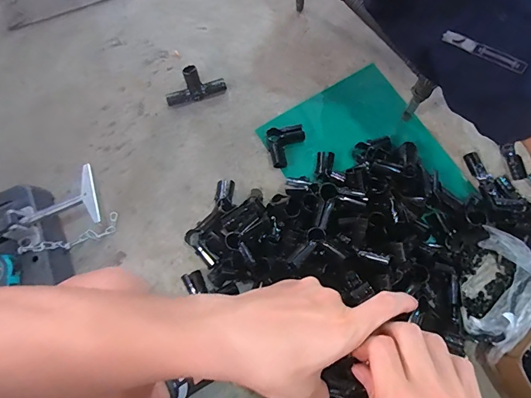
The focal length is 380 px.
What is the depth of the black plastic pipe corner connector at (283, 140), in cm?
79.7
